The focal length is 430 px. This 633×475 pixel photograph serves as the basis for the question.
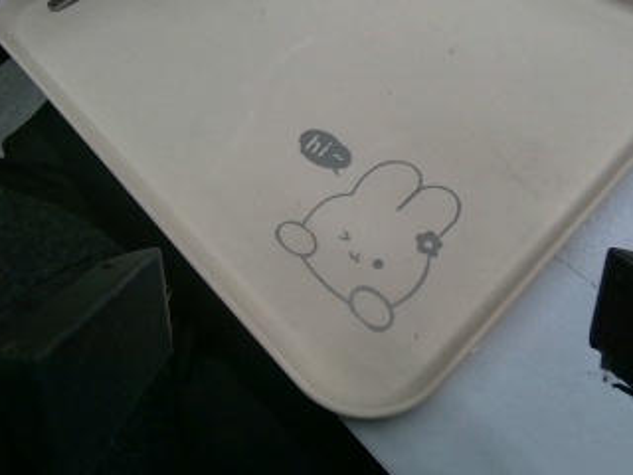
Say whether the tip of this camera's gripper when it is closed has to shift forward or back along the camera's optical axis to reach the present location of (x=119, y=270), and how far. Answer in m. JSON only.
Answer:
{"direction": "back", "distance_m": 0.032}

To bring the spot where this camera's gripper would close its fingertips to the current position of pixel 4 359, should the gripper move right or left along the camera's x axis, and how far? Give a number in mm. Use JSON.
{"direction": "left", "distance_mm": 52}

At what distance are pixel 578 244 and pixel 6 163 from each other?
1.305ft

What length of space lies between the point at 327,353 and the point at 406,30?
0.622 ft

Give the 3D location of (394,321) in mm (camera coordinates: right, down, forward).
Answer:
(32, 34, 173)

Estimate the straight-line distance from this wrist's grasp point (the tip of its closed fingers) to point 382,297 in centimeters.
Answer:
7.1

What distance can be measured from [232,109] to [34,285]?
5.36 inches

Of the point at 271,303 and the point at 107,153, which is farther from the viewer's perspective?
the point at 107,153

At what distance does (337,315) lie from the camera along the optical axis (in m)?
0.178

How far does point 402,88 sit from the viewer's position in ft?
0.748

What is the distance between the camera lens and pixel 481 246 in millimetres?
181

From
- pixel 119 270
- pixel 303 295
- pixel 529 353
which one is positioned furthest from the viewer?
pixel 303 295

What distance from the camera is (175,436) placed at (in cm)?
17.7

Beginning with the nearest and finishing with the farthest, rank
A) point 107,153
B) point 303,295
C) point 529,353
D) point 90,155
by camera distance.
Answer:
point 529,353
point 303,295
point 107,153
point 90,155

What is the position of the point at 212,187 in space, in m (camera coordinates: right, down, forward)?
(-0.052, -0.025, 0.220)

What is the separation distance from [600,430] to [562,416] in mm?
13

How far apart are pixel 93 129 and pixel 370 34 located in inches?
6.64

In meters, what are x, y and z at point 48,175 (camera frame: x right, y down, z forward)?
(-0.201, -0.047, 0.332)

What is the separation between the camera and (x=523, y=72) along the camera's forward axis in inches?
8.63

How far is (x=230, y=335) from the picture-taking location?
19.0 centimetres

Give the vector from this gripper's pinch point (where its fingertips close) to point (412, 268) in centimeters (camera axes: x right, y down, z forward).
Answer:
(2.6, 0.7, 7.0)

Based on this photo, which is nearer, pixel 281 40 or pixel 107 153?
pixel 107 153

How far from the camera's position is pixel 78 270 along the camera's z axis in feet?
0.745

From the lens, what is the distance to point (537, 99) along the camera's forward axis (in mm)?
210

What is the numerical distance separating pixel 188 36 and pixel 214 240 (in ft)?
0.498

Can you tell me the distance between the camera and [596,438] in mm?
144
